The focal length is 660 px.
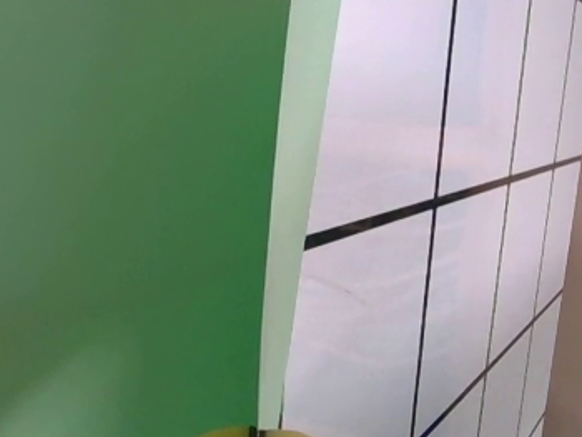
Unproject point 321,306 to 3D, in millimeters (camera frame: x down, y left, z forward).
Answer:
(24, -8, 183)

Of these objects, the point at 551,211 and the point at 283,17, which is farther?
the point at 551,211

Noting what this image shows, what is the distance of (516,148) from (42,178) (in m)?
0.278

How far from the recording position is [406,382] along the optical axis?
0.250 meters

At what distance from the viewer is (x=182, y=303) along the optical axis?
0.429 ft

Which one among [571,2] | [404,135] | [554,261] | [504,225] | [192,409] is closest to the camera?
[192,409]

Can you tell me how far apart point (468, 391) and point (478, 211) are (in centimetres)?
9.3

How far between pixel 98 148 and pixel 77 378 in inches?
1.55

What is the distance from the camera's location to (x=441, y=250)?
26.0cm

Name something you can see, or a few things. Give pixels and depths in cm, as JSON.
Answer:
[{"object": "sheet", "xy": [102, 236], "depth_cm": 11.1}]

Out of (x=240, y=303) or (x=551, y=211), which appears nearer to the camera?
(x=240, y=303)

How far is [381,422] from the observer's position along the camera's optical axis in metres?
0.235

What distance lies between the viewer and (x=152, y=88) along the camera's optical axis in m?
0.116

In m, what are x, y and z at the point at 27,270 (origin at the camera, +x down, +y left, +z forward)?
(0.008, 0.041, 0.099)

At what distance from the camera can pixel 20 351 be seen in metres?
0.100

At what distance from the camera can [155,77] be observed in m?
0.116

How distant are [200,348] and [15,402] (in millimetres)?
45

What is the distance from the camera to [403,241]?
0.226 meters
